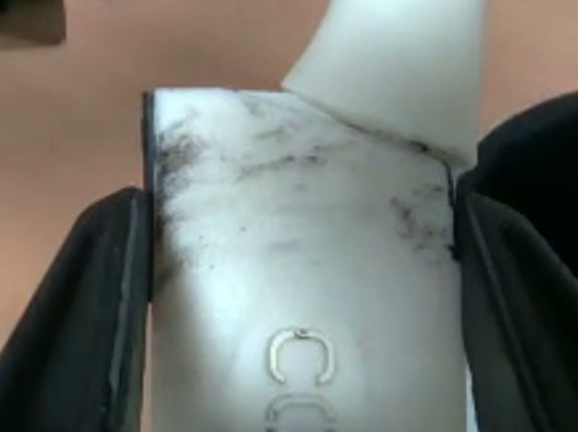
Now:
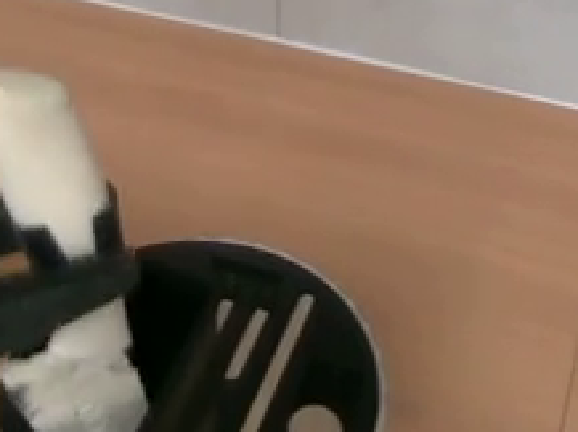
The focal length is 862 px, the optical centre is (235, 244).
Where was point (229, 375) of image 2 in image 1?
out of view
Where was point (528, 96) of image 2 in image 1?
out of view
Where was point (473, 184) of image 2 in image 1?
out of view
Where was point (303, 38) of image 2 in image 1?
out of view
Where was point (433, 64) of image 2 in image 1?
out of view
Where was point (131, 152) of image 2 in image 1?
hidden
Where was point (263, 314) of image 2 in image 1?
out of view
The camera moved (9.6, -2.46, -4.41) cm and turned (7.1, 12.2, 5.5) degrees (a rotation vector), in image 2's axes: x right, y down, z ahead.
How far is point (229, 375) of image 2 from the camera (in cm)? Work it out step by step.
In image 1: out of view, so can't triangulate
Depth: about 33.5 cm
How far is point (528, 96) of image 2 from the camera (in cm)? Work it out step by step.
In image 1: out of view, so can't triangulate
Depth: about 71.2 cm
